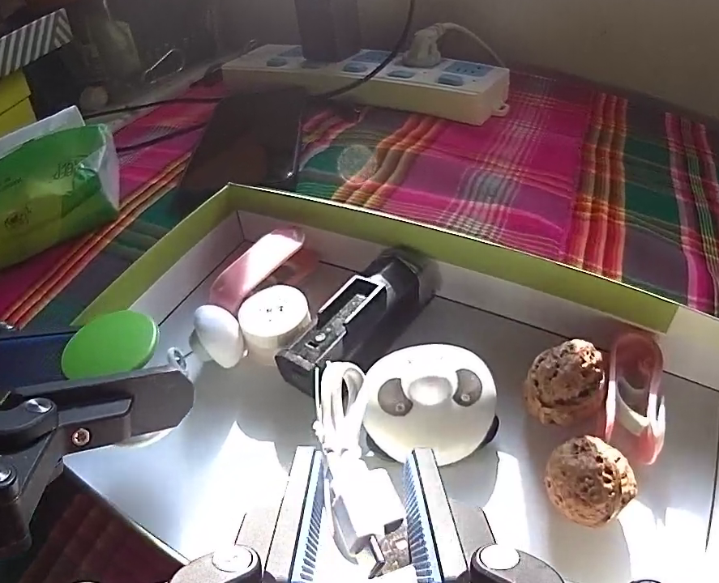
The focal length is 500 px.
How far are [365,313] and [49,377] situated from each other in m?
0.112

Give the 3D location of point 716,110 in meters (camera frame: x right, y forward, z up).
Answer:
(0.335, 0.360, 0.180)

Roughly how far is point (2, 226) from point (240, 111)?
0.198 m

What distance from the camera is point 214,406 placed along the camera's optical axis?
0.587 ft

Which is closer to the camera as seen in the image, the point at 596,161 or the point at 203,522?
the point at 203,522

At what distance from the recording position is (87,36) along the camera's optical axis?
0.426 metres

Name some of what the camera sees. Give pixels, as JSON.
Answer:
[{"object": "white USB cable", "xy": [353, 482]}]

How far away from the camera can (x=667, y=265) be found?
220 millimetres

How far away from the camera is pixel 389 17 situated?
0.472 meters

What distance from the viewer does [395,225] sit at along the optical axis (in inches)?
7.80

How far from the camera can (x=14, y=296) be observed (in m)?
0.246

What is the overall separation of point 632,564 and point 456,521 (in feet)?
0.281

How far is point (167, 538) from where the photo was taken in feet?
0.465

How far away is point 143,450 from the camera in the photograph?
0.166 meters

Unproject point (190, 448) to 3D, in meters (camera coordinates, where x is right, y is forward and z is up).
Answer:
(-0.061, 0.166, -0.056)

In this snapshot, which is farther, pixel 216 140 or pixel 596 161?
pixel 216 140

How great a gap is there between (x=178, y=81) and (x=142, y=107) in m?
0.070

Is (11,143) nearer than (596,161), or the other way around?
(11,143)
